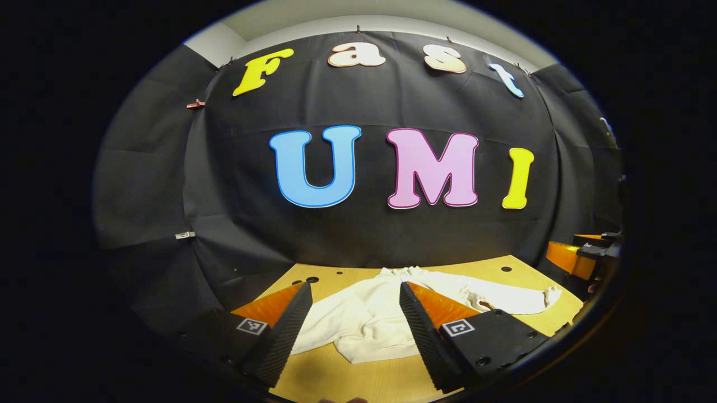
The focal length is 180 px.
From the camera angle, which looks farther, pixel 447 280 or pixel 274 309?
pixel 447 280

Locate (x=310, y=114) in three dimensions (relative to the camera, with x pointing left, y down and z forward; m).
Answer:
(0.178, -0.387, 0.575)

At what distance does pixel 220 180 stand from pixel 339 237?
0.635m

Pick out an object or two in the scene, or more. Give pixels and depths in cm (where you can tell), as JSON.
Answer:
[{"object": "white long-sleeved garment", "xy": [363, 319], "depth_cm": 40.5}, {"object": "wooden table", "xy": [347, 381]}]

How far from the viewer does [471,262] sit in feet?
2.250

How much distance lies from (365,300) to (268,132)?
0.781m

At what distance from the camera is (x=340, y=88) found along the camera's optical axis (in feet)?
1.837

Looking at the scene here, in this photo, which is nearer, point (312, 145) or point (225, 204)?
point (312, 145)

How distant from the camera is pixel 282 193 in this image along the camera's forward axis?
0.650m

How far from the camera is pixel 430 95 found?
1.683 feet

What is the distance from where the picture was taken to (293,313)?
9.5 centimetres

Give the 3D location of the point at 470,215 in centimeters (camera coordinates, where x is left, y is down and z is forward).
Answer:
(-44.2, 4.3, 61.0)

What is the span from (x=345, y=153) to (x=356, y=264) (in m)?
0.528

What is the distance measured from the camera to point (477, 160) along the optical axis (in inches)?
21.53

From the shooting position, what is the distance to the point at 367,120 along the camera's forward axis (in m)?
0.568

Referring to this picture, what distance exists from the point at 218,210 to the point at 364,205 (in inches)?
26.76

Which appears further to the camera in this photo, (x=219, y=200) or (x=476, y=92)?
(x=219, y=200)

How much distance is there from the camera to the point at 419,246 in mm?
673
